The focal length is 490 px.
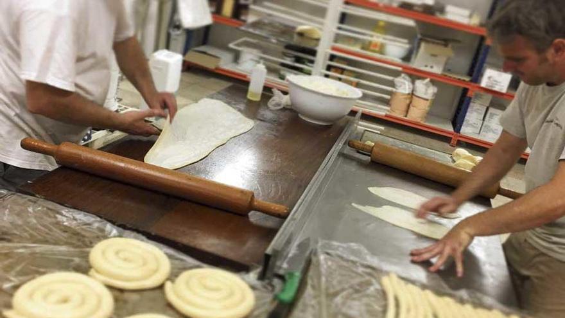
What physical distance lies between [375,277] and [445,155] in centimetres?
124

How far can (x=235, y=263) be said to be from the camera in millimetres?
1055

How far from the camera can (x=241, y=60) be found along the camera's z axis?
491 centimetres

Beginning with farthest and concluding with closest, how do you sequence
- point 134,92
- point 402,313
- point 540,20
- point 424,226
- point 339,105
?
1. point 134,92
2. point 339,105
3. point 424,226
4. point 540,20
5. point 402,313

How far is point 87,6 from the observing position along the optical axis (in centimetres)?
131

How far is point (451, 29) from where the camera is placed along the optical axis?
15.4 feet

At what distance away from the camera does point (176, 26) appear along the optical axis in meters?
4.76

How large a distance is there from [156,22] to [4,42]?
130 inches

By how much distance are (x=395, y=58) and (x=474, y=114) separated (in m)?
0.86

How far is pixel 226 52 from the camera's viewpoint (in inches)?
200

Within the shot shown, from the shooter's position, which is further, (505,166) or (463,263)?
(505,166)

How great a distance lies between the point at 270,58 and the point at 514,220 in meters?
3.43

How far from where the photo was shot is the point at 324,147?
6.20 ft

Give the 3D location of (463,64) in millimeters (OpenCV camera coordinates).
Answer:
(1728, -899, 4695)

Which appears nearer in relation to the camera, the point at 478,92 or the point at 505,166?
the point at 505,166

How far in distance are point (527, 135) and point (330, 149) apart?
676 mm

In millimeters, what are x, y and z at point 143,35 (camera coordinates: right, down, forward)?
(-1120, -994, 3973)

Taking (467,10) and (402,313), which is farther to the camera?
(467,10)

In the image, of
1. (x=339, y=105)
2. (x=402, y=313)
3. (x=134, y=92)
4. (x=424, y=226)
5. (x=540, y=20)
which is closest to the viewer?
(x=402, y=313)

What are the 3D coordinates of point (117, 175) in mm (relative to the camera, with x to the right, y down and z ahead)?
(-419, 42, 1250)

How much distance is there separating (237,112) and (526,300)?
1.25m

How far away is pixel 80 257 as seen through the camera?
0.99 meters

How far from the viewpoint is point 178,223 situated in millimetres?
1154
